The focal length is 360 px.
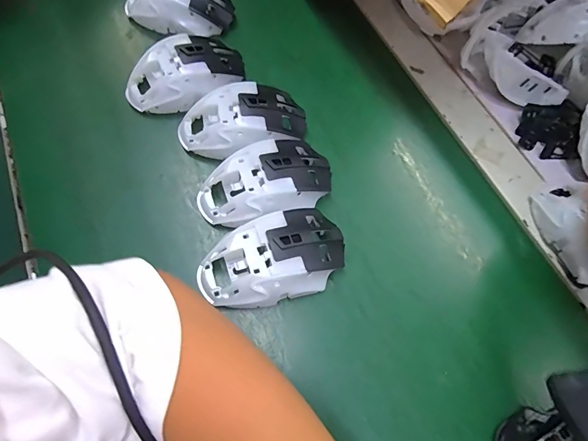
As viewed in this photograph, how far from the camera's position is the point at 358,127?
0.367 metres

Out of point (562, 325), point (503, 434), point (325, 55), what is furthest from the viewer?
point (325, 55)

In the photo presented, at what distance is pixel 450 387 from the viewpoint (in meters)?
0.268

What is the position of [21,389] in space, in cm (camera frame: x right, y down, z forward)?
(-10.1, 6.2, 13.3)

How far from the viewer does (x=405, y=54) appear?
1.344ft

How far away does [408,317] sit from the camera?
11.29 inches

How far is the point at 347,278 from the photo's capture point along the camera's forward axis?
0.295 m

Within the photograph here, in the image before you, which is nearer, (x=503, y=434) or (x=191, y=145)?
(x=503, y=434)

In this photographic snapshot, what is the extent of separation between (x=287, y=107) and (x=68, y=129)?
0.213 meters

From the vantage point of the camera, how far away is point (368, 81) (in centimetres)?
39.7

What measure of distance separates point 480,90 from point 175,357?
40.2 cm

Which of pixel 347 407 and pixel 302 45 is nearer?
pixel 347 407

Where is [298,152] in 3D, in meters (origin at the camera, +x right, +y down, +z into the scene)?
(0.004, -0.060, 0.313)

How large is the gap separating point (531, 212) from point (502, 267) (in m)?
0.058

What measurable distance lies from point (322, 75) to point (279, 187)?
175 millimetres

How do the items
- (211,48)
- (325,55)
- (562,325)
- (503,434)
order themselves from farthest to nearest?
(325,55) > (211,48) > (562,325) > (503,434)

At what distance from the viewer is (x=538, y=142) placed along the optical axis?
14.45 inches

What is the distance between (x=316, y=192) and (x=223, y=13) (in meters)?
0.232

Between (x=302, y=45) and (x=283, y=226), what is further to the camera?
(x=302, y=45)

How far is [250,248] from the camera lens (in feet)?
0.871

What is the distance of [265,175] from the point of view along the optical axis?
0.943 ft

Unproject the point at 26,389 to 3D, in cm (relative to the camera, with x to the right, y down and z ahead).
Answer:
(-10.0, 6.3, 13.4)

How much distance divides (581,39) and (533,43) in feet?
0.128
